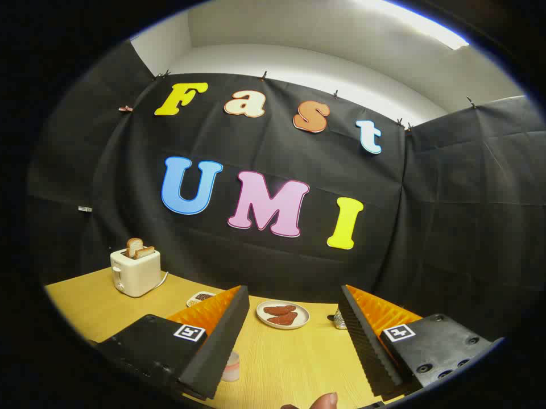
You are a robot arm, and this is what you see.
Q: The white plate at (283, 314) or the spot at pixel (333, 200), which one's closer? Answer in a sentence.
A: Comparing the spot at pixel (333, 200) with the white plate at (283, 314), the nearer to the camera is the white plate at (283, 314).
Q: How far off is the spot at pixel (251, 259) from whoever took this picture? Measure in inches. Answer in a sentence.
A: From where the picture was taken, the spot at pixel (251, 259) is about 32 in away.
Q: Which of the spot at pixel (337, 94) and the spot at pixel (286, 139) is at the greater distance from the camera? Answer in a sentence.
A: Comparing the spot at pixel (286, 139) and the spot at pixel (337, 94), the more distant object is the spot at pixel (337, 94).
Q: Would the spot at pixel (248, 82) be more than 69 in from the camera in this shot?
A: Nope.
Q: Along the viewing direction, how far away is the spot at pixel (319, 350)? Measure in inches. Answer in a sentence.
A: The estimated depth of the spot at pixel (319, 350) from the camera is 14 in.
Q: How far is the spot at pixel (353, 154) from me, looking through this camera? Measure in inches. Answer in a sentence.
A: The spot at pixel (353, 154) appears at a camera distance of 36 in.
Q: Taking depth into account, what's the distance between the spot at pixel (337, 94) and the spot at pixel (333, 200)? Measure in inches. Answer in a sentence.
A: The actual distance between the spot at pixel (337, 94) and the spot at pixel (333, 200) is close to 35 in.
